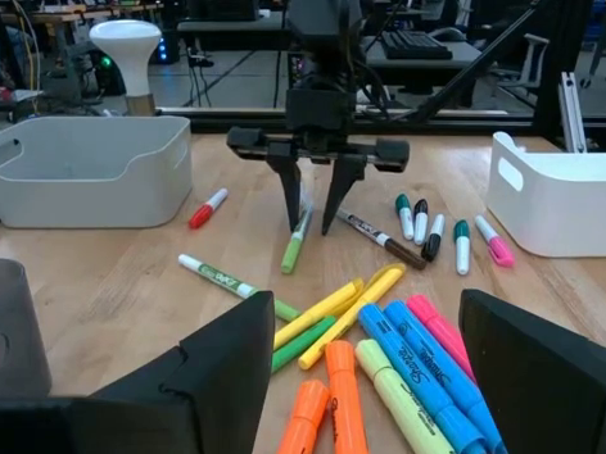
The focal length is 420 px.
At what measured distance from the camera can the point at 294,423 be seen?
0.759 ft

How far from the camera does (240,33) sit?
108.0 cm

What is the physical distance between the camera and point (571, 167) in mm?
475

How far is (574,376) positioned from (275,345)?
0.800 ft

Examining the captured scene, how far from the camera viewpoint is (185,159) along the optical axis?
1.585 feet

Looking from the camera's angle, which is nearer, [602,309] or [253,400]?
[253,400]

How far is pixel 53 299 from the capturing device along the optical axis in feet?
1.134

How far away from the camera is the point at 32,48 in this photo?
3472mm

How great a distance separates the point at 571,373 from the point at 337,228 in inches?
14.94

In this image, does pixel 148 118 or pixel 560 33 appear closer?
pixel 148 118

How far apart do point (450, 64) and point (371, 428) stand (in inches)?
37.47

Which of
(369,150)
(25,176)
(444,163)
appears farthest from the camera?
(444,163)

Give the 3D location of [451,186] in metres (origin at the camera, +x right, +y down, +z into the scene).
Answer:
(0.192, -0.052, 0.529)

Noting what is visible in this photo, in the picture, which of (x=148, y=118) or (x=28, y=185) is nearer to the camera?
(x=28, y=185)

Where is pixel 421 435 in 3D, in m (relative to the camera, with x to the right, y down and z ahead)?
(0.063, 0.110, 0.214)

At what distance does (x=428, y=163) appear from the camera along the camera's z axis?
60.6cm

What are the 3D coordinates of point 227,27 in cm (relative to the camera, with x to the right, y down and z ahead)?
(-18.9, -50.5, 106.5)

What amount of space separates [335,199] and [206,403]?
359mm

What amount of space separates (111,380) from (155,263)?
0.136 meters

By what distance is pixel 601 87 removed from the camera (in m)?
3.544

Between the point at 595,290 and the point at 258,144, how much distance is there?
13.15 inches

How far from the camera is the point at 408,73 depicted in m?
1.018

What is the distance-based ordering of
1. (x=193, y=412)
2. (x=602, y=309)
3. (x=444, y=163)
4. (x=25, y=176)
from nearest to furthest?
1. (x=193, y=412)
2. (x=602, y=309)
3. (x=25, y=176)
4. (x=444, y=163)
